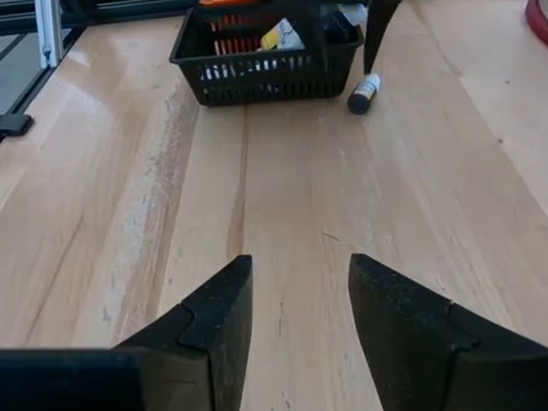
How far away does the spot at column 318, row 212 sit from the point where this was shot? 0.264 metres
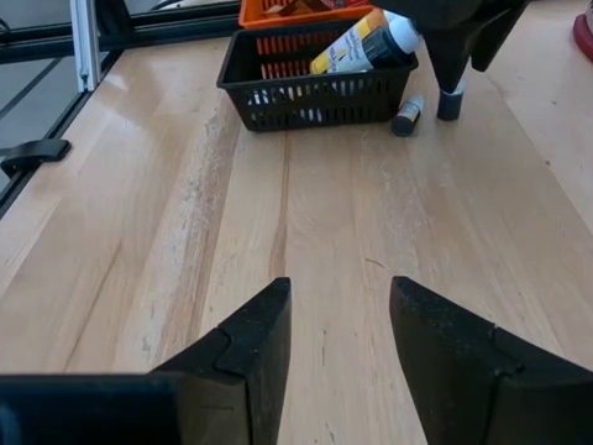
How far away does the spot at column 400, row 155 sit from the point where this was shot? 0.317 metres
